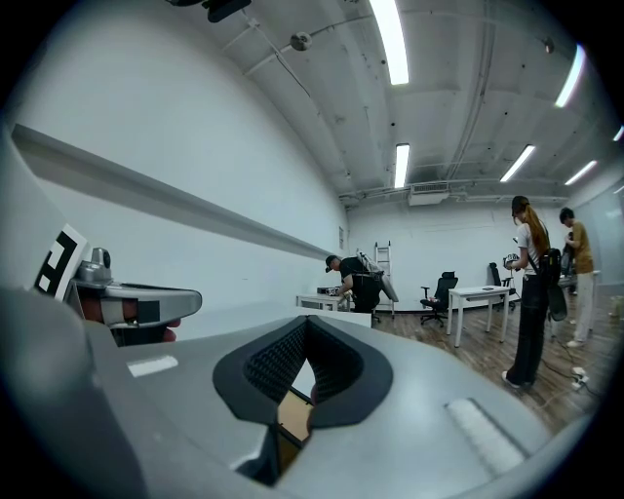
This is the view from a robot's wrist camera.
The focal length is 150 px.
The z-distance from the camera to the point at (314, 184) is 2.37 meters.
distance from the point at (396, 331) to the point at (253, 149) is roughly 3.20 meters
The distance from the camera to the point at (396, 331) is 2.08 meters.
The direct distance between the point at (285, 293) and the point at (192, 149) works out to 1.58 meters.
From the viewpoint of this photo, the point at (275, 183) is 1.45 meters away.
